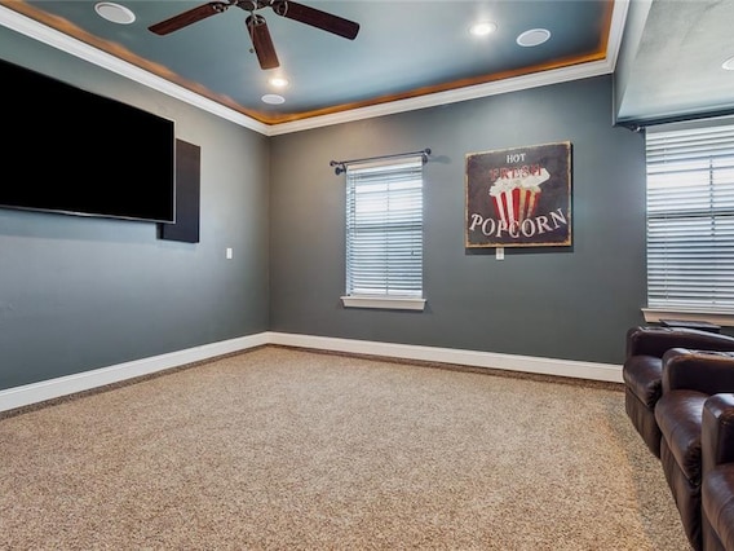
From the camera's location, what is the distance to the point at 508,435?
251cm

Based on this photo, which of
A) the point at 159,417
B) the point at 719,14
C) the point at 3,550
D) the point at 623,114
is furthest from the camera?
the point at 623,114

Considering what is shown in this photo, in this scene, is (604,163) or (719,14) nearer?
(719,14)

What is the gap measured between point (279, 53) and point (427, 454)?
3390 mm

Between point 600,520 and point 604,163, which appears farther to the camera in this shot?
point 604,163

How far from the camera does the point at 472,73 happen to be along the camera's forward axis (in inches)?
156

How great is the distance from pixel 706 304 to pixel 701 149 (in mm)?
1271

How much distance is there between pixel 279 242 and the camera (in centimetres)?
538

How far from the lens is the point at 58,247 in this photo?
3279 mm

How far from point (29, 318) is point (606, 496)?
3.88m

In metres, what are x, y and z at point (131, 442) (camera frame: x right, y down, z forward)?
(-1.37, 0.97, 2.41)

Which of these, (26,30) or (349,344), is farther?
(349,344)

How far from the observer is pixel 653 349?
254 cm

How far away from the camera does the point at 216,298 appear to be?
472 centimetres

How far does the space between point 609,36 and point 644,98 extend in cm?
64

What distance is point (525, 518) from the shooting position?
167 centimetres

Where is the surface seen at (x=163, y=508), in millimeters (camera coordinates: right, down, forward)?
(-859, 984, 1743)

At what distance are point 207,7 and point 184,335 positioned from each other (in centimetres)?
309

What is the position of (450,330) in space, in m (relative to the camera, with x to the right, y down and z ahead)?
(0.88, 0.58, 4.35)

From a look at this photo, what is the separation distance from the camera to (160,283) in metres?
4.09

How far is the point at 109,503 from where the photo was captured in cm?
178

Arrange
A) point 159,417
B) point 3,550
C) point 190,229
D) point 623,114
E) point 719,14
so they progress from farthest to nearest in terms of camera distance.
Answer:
point 190,229 > point 623,114 > point 159,417 > point 719,14 > point 3,550

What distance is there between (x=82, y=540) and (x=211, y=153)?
12.9 ft
